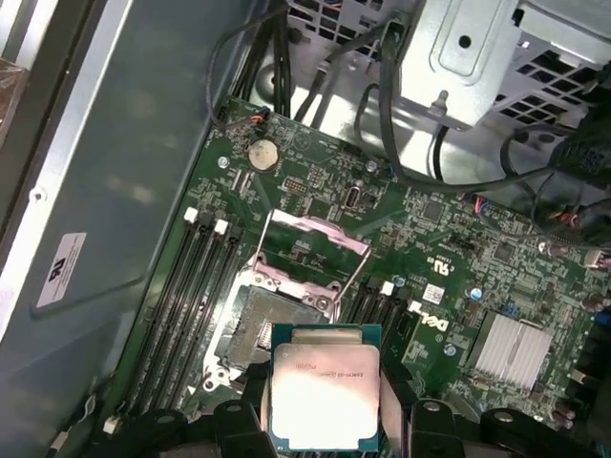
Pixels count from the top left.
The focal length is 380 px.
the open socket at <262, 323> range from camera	25.7 cm.
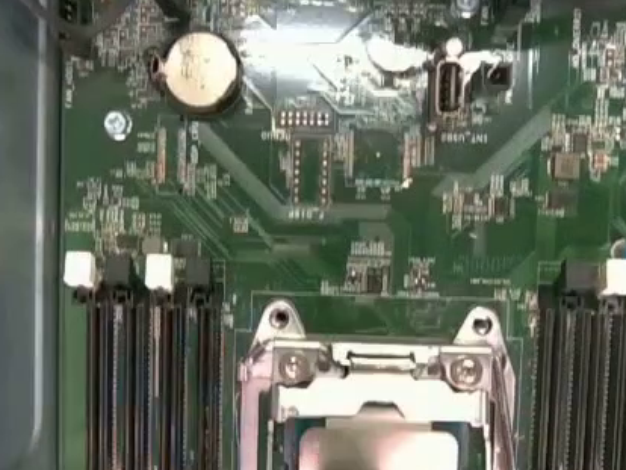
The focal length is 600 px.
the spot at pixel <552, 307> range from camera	16.2 cm.
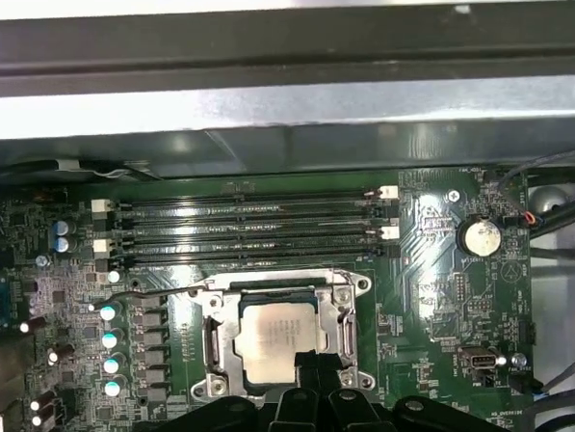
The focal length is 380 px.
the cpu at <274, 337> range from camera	20.5 cm.
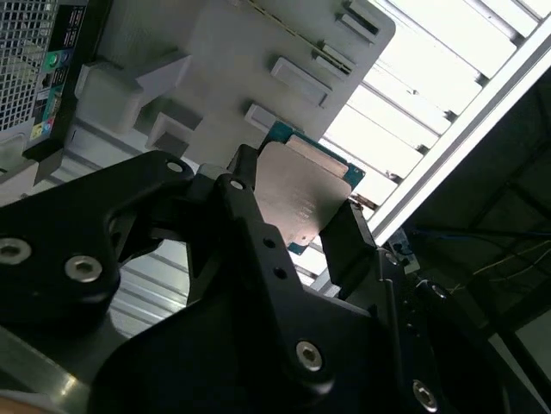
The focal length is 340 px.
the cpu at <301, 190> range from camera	14.4 cm.
